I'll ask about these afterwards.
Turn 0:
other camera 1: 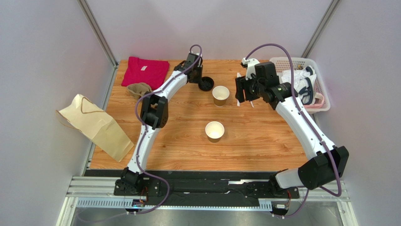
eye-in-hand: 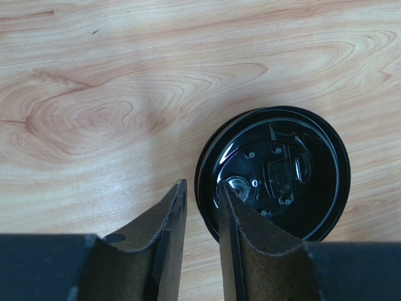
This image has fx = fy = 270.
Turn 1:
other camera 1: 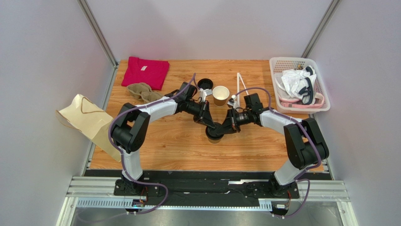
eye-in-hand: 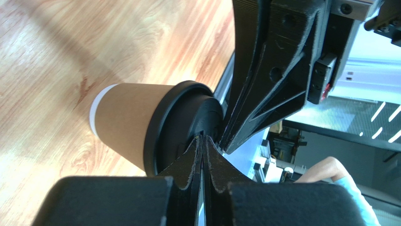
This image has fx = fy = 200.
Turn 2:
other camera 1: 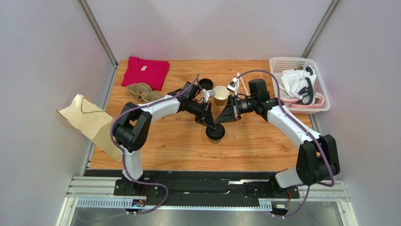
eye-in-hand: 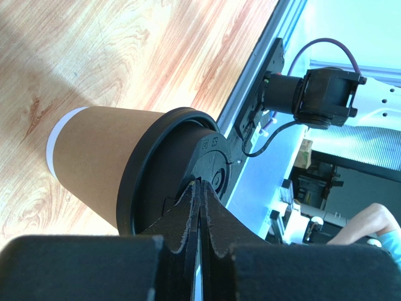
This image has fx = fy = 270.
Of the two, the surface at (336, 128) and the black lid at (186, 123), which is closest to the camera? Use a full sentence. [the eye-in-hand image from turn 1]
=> When the surface at (336, 128) and the black lid at (186, 123) are compared by distance to the camera, the closer is the black lid at (186, 123).
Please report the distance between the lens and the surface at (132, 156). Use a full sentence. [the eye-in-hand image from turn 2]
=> Looking through the camera, the surface at (132, 156) is about 12.5 cm away.
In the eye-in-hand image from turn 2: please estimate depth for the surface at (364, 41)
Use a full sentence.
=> The depth of the surface at (364, 41) is 66.8 cm.
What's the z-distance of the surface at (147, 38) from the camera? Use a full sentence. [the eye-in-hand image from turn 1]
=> The distance from the camera to the surface at (147, 38) is 22.1 cm.
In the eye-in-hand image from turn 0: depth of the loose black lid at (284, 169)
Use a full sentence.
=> The distance from the camera to the loose black lid at (284, 169) is 16.3 cm.
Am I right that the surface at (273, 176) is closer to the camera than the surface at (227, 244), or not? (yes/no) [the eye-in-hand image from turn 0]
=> no
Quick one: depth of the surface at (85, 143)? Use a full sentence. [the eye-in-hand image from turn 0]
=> Along the camera's viewing axis, the surface at (85, 143) is 16.6 cm out.
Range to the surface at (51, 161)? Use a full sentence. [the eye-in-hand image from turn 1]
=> By my estimate, the surface at (51, 161) is 16.2 cm from the camera.
